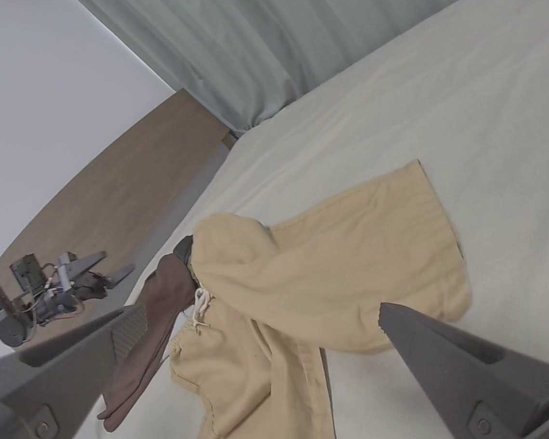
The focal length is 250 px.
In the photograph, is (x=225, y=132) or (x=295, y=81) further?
(x=225, y=132)

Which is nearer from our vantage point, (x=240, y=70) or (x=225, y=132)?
(x=240, y=70)

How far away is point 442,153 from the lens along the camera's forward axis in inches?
11.78

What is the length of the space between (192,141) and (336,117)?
894mm

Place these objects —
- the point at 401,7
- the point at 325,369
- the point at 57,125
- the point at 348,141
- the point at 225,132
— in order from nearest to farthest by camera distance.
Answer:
the point at 325,369 < the point at 348,141 < the point at 401,7 < the point at 57,125 < the point at 225,132

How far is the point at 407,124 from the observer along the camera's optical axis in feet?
1.30

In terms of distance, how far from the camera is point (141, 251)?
0.98 m

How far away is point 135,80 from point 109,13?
46.2cm

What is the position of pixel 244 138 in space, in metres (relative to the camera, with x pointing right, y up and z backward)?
(-0.171, 0.456, -1.355)

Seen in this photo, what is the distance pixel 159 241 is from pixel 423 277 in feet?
3.44

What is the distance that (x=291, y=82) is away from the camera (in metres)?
1.09

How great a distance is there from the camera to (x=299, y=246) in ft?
1.18

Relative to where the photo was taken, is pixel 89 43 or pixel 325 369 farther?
pixel 89 43

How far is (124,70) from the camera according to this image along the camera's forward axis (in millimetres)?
1120

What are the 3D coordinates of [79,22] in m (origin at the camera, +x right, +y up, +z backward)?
(-1.176, 1.139, -0.934)

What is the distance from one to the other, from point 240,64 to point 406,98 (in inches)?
37.86

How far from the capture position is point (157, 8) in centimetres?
93.6

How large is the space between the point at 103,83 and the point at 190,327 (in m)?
1.33

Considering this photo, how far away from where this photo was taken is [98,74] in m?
1.02

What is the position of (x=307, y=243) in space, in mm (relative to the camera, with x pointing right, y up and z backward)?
(47, -35, -358)

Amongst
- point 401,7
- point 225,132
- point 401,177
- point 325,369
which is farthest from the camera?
point 225,132

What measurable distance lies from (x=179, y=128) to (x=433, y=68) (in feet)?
3.92

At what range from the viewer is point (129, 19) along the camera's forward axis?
994mm
